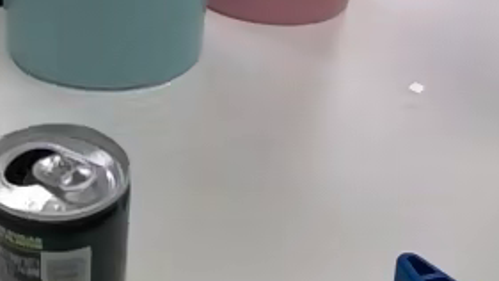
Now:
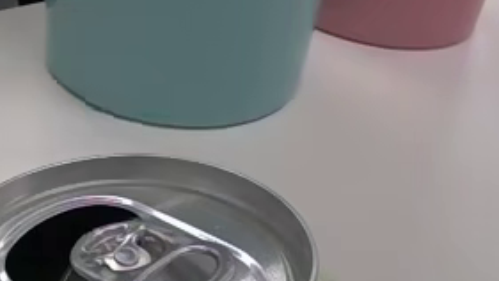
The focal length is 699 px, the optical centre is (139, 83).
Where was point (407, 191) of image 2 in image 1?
[270, 124]
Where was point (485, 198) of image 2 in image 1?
[327, 125]
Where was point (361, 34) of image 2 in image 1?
[254, 16]
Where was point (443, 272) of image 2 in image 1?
[284, 172]
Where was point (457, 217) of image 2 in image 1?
[303, 139]
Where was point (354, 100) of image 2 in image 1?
[242, 65]
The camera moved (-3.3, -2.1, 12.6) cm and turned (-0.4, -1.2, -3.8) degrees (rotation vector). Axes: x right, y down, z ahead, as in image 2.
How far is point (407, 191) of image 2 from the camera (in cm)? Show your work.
Same point in image 1: (270, 124)
Lens distortion: small
Without the rotation = (270, 124) rotated by (0.4, 1.2, 3.8) degrees = (282, 128)
Parallax in x = 282 - 407 = -125 px
Pixels from centre = 282 - 139 = 143 px
Depth = (focal length · move right - pixels from centre · move ahead) / parallax = (699 · (-3.3) - 143 · 12.6) / (-125) = (-2306.7 - 1801.8) / (-125) = -4108.5 / (-125) = 32.9 cm
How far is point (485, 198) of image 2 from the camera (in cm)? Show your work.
Same point in image 1: (327, 125)
Lens distortion: small
Without the rotation = (327, 125) rotated by (0.4, 1.2, 3.8) degrees = (340, 133)
Parallax in x = 340 - 485 = -145 px
Pixels from centre = 340 - 139 = 201 px
Depth = (focal length · move right - pixels from centre · move ahead) / parallax = (699 · (-3.3) - 201 · 12.6) / (-145) = (-2306.7 - 2532.6) / (-145) = -4839.3 / (-145) = 33.4 cm
